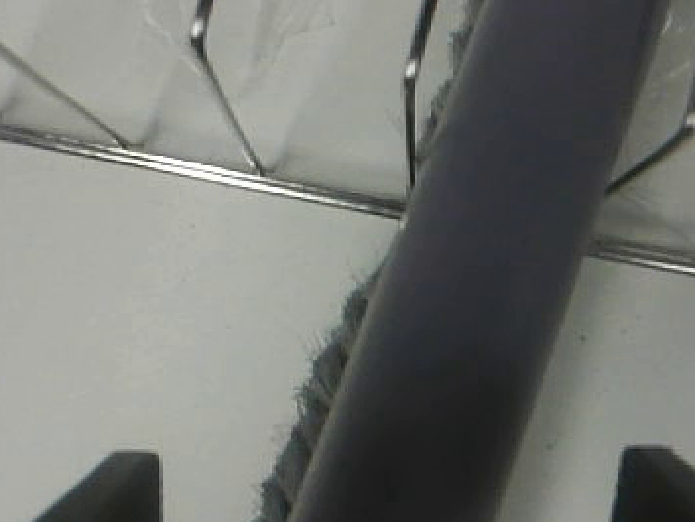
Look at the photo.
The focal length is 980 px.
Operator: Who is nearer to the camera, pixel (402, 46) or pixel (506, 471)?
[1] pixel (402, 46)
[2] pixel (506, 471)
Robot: 2
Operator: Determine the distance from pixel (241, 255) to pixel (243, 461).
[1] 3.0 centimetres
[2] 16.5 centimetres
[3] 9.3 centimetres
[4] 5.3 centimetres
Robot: 4
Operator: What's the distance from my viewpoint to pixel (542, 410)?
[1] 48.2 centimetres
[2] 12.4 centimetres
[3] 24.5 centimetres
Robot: 3
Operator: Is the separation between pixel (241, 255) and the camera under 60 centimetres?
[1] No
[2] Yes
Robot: 2
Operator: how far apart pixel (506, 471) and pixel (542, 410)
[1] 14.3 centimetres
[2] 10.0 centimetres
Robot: 2
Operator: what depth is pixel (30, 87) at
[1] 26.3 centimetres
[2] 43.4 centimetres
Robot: 1
